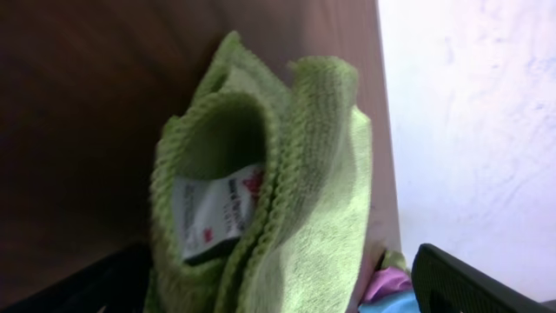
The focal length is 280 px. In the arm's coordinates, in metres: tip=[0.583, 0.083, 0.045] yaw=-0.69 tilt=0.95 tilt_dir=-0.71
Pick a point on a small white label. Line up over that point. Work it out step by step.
Small white label: pixel (213, 203)
Spot straight below the gripper: (181, 202)
Error right in the picture ~ -0.013 m (as if seen from straight overhead; perspective puts the point's pixel right of the landing spot)
Error up in the picture ~ 0.023 m
Picture right, in the arm's axes = (cos(yaw), sin(yaw)) = (cos(-0.69), sin(-0.69)) = (0.771, -0.637)
Picture up, in the arm's axes = (-sin(yaw), cos(yaw)) = (0.637, 0.771)
Move = error right * picture right + error up * picture up = -0.013 * (0.771, -0.637) + 0.023 * (0.637, 0.771) = (0.005, 0.026) m
Target = tip + move = (0.583, 0.083) + (0.005, 0.026) = (0.588, 0.109) m
Length of the move = sqrt(0.005**2 + 0.026**2) = 0.026 m
Lined up before the move (within 0.02 m)? 0.026 >= 0.02, so no
